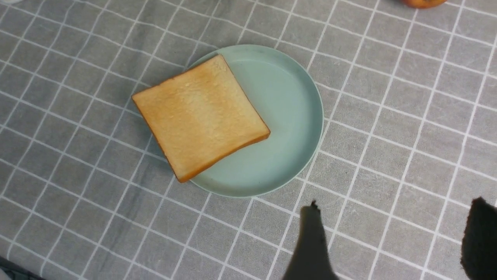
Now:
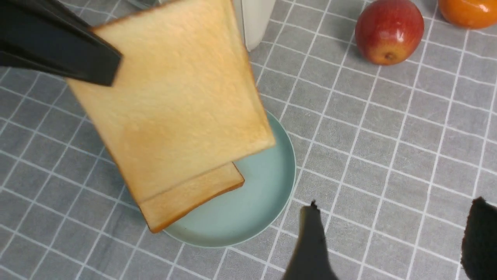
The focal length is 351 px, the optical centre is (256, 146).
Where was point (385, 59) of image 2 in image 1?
[423, 1]
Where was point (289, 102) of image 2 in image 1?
[317, 51]
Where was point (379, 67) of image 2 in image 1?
[416, 11]
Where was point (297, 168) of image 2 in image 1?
[325, 119]
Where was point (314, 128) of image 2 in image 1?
[343, 77]
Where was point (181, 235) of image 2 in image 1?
[208, 184]
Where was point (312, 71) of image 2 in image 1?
[343, 16]
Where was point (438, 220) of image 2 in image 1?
[473, 172]
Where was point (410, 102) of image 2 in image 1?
[448, 49]
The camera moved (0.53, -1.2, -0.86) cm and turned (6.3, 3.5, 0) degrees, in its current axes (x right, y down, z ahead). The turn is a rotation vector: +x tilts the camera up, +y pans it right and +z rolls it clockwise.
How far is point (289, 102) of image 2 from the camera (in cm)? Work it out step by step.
In image 1: (317, 51)
Lens distortion: small
Without the rotation = (317, 51) rotated by (-6.3, -3.5, 0) degrees = (294, 92)
Shift in y = 92 - 102 = -10 px
Pixels from centre = 92 - 146 = -54 px
Depth = (focal length × move down - pixels from centre × move ahead) / shift = (351 × (-1.2) - (-54) × (-0.86)) / (-10) = (-421.2 - 46.44) / (-10) = -467.64 / (-10) = 46.8 cm
